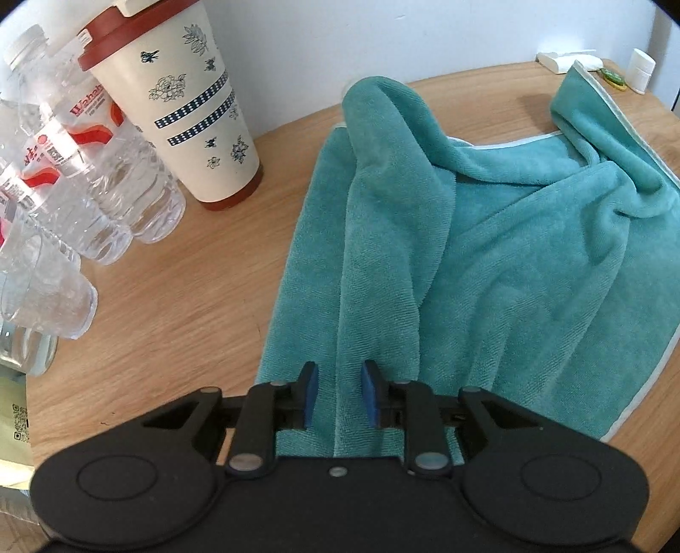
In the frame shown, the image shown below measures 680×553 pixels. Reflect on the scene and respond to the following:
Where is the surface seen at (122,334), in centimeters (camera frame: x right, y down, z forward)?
(-17.7, 4.0, 21.1)

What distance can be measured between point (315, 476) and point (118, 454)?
0.04 m

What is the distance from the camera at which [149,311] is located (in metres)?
0.21

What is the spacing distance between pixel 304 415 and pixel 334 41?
0.29m

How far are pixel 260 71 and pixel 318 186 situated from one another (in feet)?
0.43

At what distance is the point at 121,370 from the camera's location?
0.649 feet

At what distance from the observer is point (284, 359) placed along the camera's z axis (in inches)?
6.50

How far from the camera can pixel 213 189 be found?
0.724ft

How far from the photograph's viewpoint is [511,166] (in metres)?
0.20

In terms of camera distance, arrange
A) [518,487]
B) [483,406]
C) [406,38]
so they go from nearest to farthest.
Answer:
[518,487] → [483,406] → [406,38]

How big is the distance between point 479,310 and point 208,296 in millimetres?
176

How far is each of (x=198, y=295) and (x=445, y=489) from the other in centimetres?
20.6

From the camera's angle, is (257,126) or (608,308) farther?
(257,126)

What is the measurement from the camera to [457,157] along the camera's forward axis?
19.8 centimetres

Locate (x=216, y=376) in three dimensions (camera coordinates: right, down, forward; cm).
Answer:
(-7.8, 5.8, 18.3)

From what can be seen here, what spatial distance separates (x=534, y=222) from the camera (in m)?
0.18

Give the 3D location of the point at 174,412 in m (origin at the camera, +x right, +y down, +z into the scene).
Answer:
(-0.047, 0.036, 0.075)

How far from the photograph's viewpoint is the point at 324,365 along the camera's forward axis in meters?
0.16

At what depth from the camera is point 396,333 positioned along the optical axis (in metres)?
0.15

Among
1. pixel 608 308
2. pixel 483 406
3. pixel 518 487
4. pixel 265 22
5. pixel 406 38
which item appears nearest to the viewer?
pixel 518 487

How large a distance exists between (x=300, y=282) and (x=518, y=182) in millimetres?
173

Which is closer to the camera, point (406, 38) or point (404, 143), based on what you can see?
point (404, 143)

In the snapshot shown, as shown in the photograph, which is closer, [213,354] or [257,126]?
[213,354]
